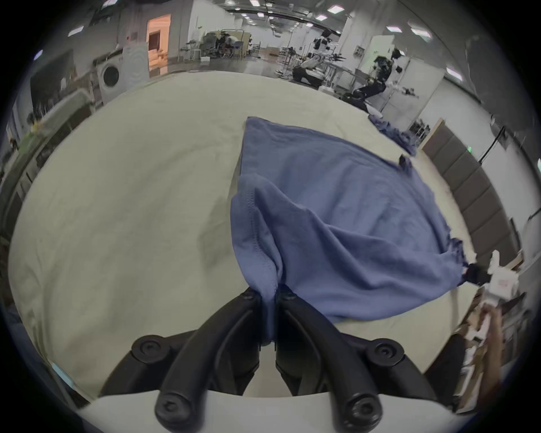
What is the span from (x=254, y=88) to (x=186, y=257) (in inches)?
22.32

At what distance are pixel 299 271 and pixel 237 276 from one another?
0.182ft

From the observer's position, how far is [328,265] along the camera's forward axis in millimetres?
144

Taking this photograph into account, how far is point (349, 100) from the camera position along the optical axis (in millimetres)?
1810

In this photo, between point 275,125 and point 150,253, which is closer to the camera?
point 150,253

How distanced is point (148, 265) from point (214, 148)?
179mm

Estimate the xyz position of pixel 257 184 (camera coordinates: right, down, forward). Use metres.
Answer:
(-0.012, -0.032, 0.152)

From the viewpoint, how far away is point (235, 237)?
137mm

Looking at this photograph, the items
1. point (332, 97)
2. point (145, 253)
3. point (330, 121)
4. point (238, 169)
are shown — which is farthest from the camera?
point (332, 97)

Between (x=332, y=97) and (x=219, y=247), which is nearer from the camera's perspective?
(x=219, y=247)

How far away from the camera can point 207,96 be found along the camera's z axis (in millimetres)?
334

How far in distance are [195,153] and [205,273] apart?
6.56 inches

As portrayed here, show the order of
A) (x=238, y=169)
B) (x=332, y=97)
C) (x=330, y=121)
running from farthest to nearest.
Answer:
(x=332, y=97)
(x=330, y=121)
(x=238, y=169)

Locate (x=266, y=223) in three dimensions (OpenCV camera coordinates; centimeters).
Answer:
(-0.4, 0.6, 14.1)

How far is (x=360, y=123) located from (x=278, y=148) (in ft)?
1.704

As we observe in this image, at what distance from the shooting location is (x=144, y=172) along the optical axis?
16.6 centimetres

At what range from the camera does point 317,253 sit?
0.142 m

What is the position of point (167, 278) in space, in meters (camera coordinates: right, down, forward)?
(-0.090, 0.053, 0.115)

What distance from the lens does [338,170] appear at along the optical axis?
25.2cm

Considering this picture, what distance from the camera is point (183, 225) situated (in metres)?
0.144

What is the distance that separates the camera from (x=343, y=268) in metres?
0.145

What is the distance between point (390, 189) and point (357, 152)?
0.112 meters

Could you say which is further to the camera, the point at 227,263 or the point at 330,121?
the point at 330,121
